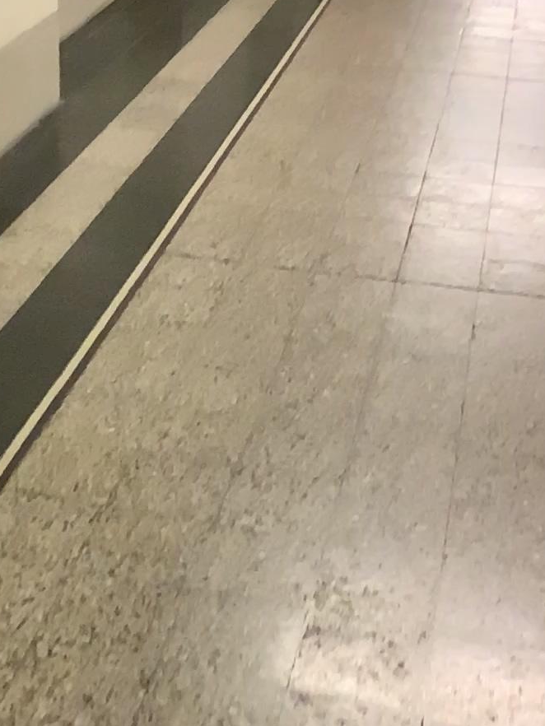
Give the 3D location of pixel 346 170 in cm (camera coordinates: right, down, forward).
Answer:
(22, -58, 408)

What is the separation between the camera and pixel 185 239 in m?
3.51

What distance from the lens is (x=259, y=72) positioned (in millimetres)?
4968

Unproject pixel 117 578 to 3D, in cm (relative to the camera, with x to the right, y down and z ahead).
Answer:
(-26, 36, 215)

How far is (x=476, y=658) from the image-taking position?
205cm

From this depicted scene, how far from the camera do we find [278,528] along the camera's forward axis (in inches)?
91.0

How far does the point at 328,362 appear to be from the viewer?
2.91 metres

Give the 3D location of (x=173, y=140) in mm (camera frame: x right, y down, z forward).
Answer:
(-319, -709, 4235)

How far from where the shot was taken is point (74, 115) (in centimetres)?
441

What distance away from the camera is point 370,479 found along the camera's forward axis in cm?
249

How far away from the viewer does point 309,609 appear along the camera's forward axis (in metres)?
2.12

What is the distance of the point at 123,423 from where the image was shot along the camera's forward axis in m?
2.60
